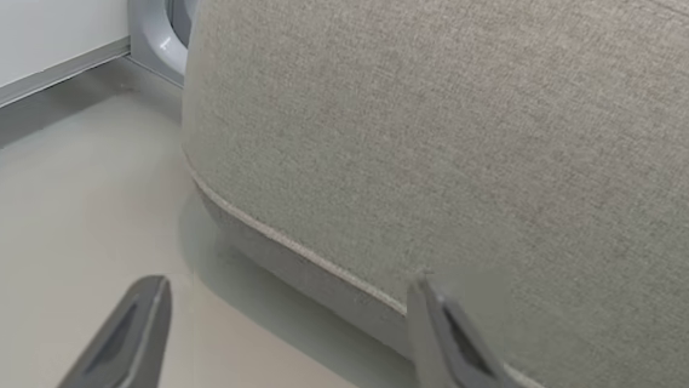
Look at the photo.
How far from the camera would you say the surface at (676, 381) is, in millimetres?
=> About 318 millimetres.
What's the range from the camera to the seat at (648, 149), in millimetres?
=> It's about 283 millimetres away.
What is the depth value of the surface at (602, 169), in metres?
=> Depth: 0.292 metres.
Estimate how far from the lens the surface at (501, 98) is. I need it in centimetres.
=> 30.2 centimetres, roughly.
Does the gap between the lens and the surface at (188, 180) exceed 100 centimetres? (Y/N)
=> N
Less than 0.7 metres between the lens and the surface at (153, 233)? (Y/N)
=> Y
